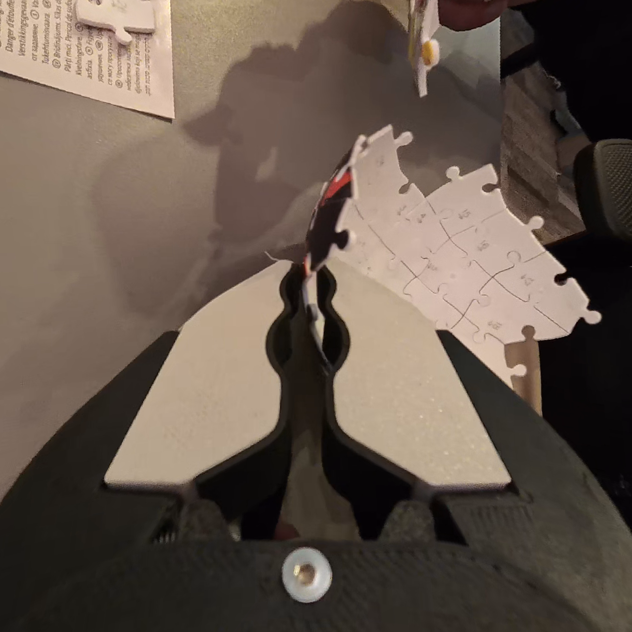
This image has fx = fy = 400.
Operator: Of the spot at pixel (x=82, y=123) and the spot at pixel (x=2, y=439), which sits deeper in the scene?
[a] the spot at pixel (x=2, y=439) [b] the spot at pixel (x=82, y=123)
Robot: b
Operator: Of the spot at pixel (x=130, y=128) and the spot at pixel (x=426, y=66), which sits deeper in the scene?
[a] the spot at pixel (x=130, y=128) [b] the spot at pixel (x=426, y=66)
Robot: a
Operator: Of the spot at pixel (x=598, y=19) and the spot at pixel (x=171, y=444), which sits deeper in the scene?
[a] the spot at pixel (x=598, y=19) [b] the spot at pixel (x=171, y=444)
Robot: a
Operator: Is the camera more than 20cm away from the spot at pixel (x=574, y=266)?
[a] No [b] Yes
Robot: b
Operator: Using depth, how far is the spot at pixel (x=426, y=66) from the spot at pixel (x=171, y=444)?
[a] 10.9cm [b] 7.6cm [c] 5.3cm
Robot: a
Operator: Distance of the spot at pixel (x=130, y=128) relative to the spot at pixel (x=574, y=266)?
[a] 37.8cm [b] 18.9cm
Robot: a
